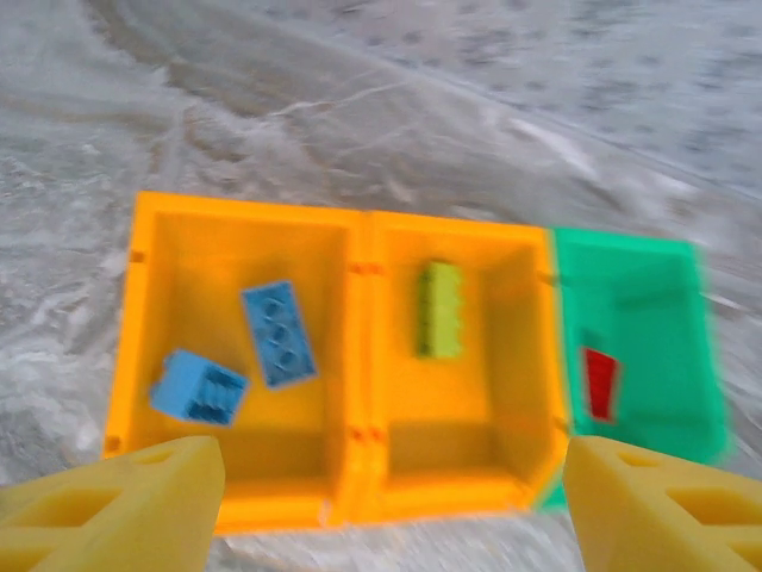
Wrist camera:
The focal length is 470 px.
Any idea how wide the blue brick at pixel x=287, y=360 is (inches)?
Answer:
1.3
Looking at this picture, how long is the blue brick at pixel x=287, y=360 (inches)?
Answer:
2.4
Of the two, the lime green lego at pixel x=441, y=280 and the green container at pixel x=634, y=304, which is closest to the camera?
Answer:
lime green lego
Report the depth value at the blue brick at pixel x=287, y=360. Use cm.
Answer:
29.3
